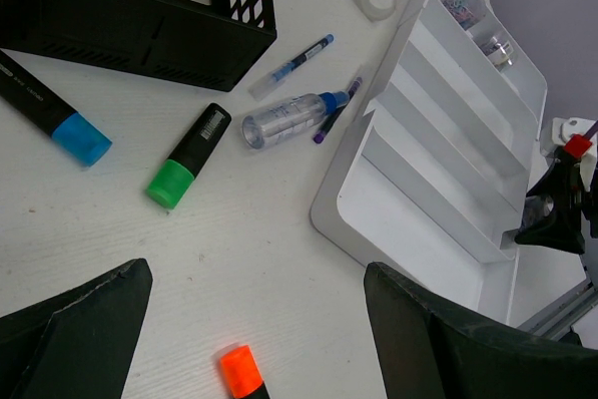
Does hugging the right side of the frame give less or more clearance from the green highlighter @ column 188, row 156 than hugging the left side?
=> More.
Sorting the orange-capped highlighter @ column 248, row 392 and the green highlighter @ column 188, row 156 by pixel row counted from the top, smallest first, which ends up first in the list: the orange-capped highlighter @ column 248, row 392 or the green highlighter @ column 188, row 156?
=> The green highlighter.
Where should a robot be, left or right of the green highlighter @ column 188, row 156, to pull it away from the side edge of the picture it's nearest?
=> Right.
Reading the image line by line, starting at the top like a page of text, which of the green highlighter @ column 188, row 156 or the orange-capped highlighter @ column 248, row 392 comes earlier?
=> The green highlighter.
